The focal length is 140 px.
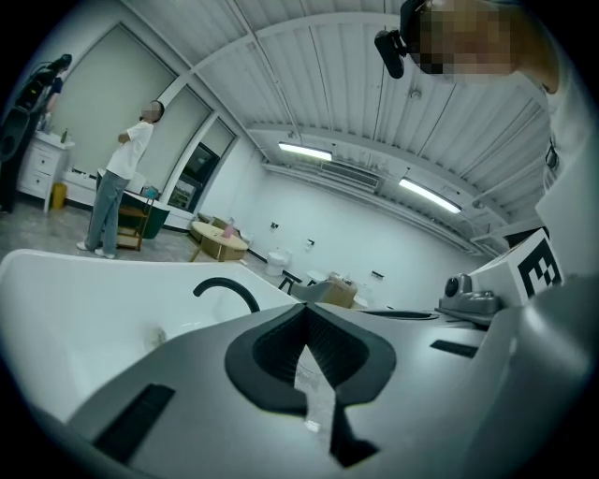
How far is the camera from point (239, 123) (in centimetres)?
236.6

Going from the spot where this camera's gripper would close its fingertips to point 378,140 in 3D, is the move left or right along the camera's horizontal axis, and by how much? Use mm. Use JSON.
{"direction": "right", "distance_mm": 1165}

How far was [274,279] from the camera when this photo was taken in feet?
9.583

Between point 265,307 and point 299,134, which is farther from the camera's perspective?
point 299,134

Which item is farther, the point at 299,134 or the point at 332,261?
the point at 332,261

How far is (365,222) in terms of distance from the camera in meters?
3.191

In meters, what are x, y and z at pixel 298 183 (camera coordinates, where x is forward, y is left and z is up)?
(3.789, 0.101, 1.497)

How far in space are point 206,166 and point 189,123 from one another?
976 mm

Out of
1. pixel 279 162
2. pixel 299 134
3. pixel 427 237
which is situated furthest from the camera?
pixel 279 162

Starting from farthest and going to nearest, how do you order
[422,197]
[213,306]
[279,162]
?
1. [279,162]
2. [422,197]
3. [213,306]

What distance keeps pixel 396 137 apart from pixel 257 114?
2.552 m

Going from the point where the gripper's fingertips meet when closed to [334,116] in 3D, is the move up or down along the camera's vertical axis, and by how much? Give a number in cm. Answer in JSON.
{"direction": "up", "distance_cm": 187.4}

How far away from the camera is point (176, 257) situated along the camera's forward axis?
5.403 ft

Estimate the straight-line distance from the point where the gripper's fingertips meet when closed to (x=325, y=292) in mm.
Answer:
1315

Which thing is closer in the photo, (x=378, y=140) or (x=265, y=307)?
(x=265, y=307)

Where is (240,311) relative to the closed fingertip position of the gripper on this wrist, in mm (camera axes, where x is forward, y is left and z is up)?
(908, 507, -544)

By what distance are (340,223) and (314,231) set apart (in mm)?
650

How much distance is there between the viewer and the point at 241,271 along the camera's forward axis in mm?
1169

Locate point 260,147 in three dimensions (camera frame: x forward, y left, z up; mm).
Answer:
(3200, 1054, 2320)

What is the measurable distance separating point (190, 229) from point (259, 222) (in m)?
1.811

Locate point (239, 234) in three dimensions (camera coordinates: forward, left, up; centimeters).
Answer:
(262.3, 122.0, 6.1)

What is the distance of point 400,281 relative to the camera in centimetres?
278.7

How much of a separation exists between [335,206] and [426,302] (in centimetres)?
324.7

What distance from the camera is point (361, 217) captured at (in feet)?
10.592

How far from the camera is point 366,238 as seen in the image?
3.136 m

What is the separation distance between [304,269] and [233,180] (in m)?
2.841

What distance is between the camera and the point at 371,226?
3142mm
